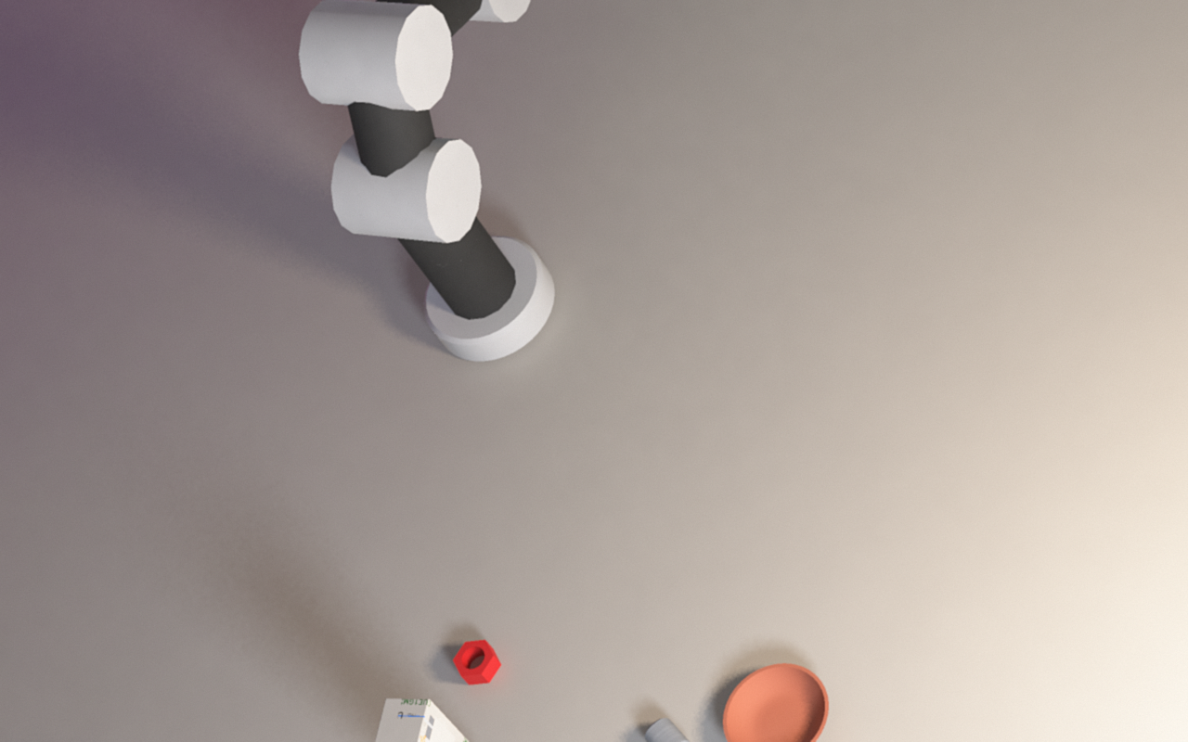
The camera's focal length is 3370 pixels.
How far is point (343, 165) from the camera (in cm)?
282.7
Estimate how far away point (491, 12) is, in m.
2.947
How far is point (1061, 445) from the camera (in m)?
2.700
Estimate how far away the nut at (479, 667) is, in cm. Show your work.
Physical size ≈ 4.0 cm
Opposite edges: (467, 642), (487, 683)
Size in pixels = √((487 − 467)² + (683 − 642)²) = 46 px
Depth = focal length × physical size / size in pixels = 3370 × 4.0 / 46 = 293.0 cm
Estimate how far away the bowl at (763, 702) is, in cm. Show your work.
Physical size ≈ 8.2 cm
Opposite edges: (727, 702), (828, 702)
Size in pixels = 828 − 727 = 101 px
Depth = focal length × physical size / size in pixels = 3370 × 8.2 / 101 = 273.6 cm
